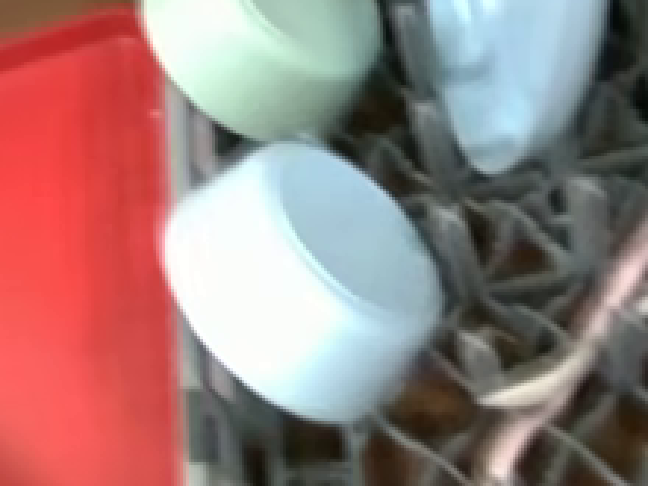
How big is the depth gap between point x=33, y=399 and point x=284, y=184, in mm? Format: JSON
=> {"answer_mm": 126}
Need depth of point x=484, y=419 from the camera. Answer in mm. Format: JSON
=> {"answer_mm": 436}
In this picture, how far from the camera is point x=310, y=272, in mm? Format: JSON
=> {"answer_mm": 347}
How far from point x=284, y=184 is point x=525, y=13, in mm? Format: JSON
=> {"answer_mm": 136}
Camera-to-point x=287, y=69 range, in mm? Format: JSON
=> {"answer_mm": 422}
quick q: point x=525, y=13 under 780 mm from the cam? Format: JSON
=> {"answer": true}
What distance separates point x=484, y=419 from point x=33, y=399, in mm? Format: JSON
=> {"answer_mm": 231}
